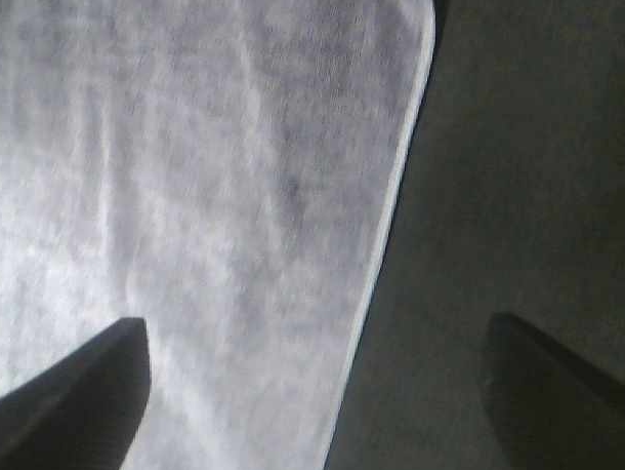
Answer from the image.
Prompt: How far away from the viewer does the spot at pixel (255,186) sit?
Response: Somewhere near 0.280 metres.

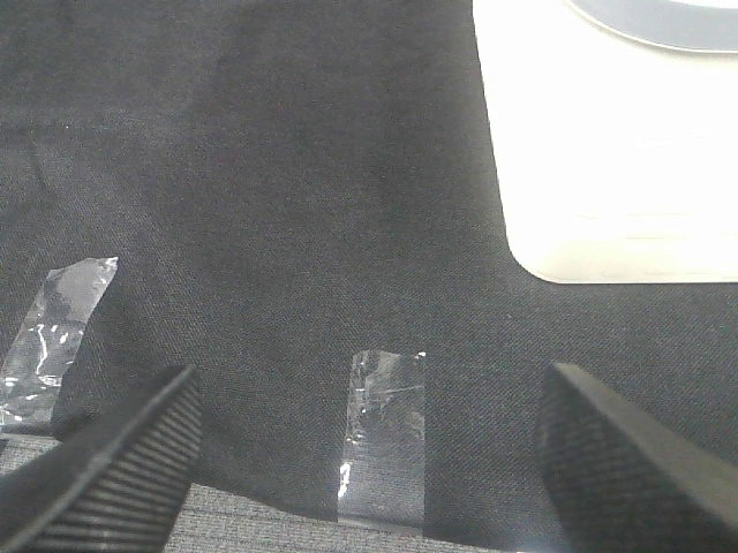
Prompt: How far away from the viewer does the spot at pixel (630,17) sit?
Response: Somewhere near 0.406 metres.

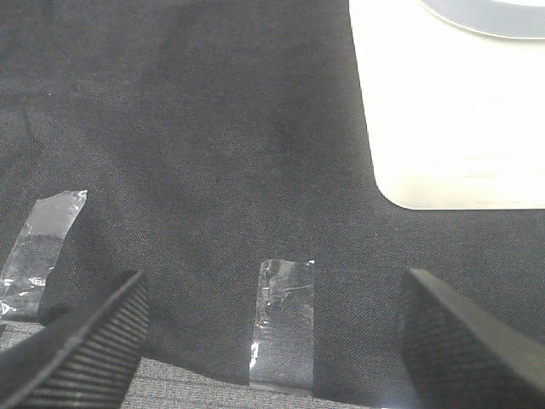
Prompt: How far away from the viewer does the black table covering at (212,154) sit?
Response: Somewhere near 0.405 metres.

